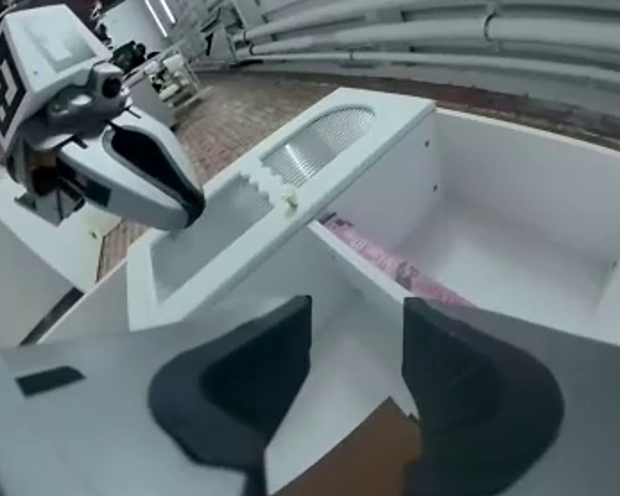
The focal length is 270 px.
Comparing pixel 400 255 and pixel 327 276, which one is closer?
pixel 327 276

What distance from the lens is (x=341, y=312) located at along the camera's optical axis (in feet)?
1.838

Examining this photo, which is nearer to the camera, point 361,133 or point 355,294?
point 361,133

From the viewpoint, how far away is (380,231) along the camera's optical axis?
51.5 centimetres

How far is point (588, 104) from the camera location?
54.2 cm

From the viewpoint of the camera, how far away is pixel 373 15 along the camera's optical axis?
110.2 cm

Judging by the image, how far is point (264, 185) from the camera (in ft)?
1.589

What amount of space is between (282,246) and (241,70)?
345.4 centimetres

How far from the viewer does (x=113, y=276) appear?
0.571 metres

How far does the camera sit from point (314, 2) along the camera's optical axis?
5.213ft

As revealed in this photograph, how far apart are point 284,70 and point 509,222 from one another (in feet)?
7.782

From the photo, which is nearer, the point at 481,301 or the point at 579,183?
the point at 579,183

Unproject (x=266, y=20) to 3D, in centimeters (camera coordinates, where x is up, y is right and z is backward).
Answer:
(246.9, -60.0, -234.7)

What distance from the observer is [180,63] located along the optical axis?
6.992 ft

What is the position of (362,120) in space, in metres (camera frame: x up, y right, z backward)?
(0.255, 0.104, -0.497)

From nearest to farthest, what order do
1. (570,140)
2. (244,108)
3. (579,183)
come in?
(570,140)
(579,183)
(244,108)

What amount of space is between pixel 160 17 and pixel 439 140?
6.476 meters

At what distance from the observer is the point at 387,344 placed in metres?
0.486

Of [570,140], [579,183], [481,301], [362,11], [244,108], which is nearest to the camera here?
[570,140]

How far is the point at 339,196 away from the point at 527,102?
91.3cm

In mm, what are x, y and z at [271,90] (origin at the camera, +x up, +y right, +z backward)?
(1208, -341, -1888)

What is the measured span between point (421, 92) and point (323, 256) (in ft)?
3.420

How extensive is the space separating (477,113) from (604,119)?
465 mm
